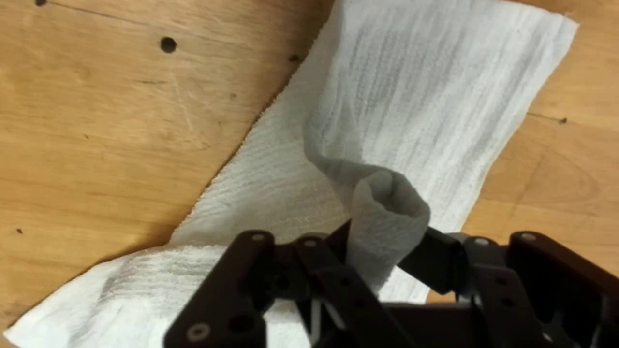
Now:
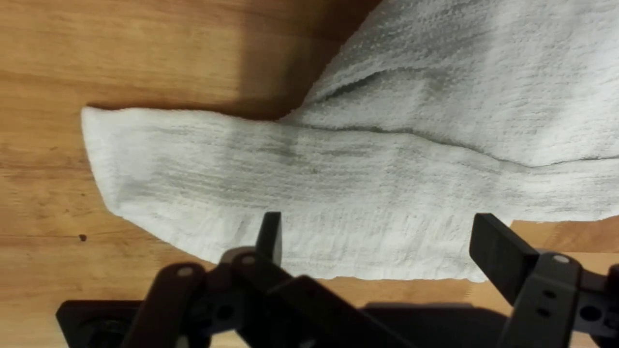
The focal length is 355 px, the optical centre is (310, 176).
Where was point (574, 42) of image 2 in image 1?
hidden
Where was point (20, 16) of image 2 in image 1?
[54, 231]
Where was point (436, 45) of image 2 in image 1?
hidden
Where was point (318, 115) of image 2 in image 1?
hidden
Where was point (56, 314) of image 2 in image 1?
out of view
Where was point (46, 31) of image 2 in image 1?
[69, 240]
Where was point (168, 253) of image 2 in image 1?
out of view
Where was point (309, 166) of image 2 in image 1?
hidden
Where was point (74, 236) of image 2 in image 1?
out of view
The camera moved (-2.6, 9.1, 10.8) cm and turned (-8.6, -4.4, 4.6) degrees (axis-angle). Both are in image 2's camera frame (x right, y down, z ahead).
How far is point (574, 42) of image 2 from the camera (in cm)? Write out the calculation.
In image 1: hidden, so can't triangulate
Depth by eye ≈ 19.4 cm
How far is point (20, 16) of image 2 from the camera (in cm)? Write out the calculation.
In image 1: (54, 231)
Lens distortion: small
Without the rotation = (54, 231) rotated by (8.6, 4.4, -4.6) degrees = (100, 194)
Parallax in y = 194 − 16 = 178 px
Pixels from centre = 194 − 176 = 18 px
Depth = (focal length × move down − pixels from centre × move ahead) / parallax = (355 × 9.1 − 18 × 10.8) / 178 = (3230.5 − 194.4) / 178 = 3036.1 / 178 = 17.1 cm
